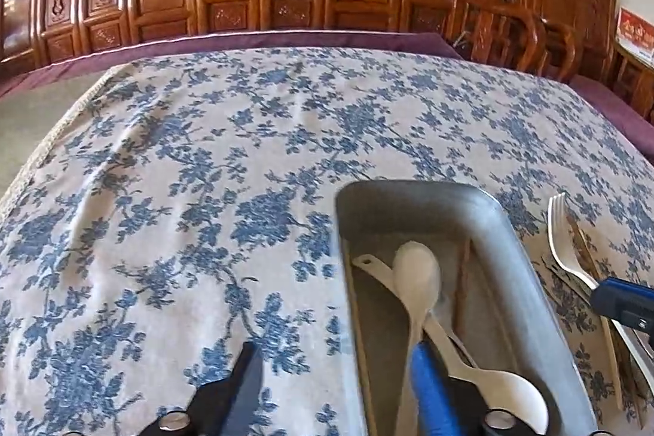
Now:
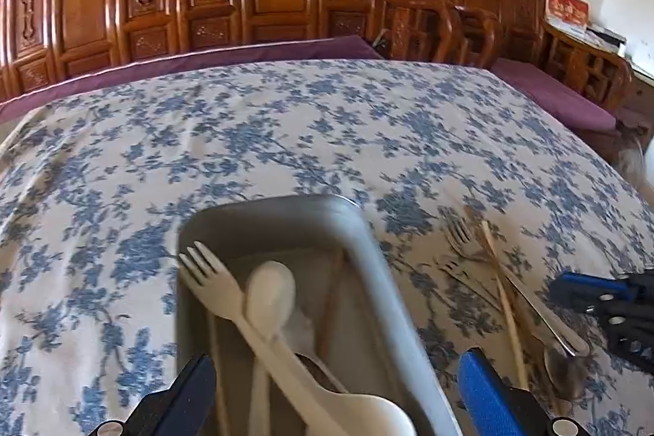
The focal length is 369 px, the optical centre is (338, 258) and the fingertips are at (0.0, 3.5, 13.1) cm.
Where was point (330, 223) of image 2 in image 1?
[464, 212]
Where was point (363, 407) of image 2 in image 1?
[505, 383]
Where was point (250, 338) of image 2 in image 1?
[410, 312]
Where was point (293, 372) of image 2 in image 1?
[445, 347]
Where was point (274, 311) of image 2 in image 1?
[427, 289]
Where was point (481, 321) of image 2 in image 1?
[580, 319]
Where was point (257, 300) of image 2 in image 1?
[408, 277]
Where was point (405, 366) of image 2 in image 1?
[535, 350]
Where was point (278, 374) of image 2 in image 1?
[440, 348]
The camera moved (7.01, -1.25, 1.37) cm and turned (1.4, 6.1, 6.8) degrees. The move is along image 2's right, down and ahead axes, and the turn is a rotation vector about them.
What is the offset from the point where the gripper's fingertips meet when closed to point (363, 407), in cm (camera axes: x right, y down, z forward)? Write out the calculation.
Same point in image 1: (505, 383)
Lens distortion: too large to triangulate
Depth by eye ≈ 18.3 cm
Right of the camera ≈ 1.3 cm
Down from the camera ≈ 7.9 cm
Offset = (right, down, depth) - fingertips = (1.3, 7.9, 18.3) - (0.0, 3.5, 13.1) = (1.3, 4.4, 5.2) cm
Between the fingers? no
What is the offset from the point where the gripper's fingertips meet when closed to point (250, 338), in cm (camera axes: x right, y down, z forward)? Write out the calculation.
Same point in image 1: (410, 312)
Lens distortion: small
Without the rotation = (410, 312) rotated by (-1.4, -6.1, -6.8) degrees = (376, 314)
Parallax in x = 376 - 250 = 126 px
Pixels from centre = 376 - 338 = 38 px
Depth = (focal length · move right - pixels from centre · move ahead) / parallax = (369 · 7.01 - 38 · 1.37) / 126 = (2586.69 - 52.06) / 126 = 2534.63 / 126 = 20.1 cm
Right of the camera ≈ -5.0 cm
Down from the camera ≈ 4.6 cm
Offset = (right, down, depth) - fingertips = (-5.0, 4.6, 20.1) - (0.0, 3.5, 13.1) = (-5.0, 1.1, 7.0) cm
Between the fingers? no
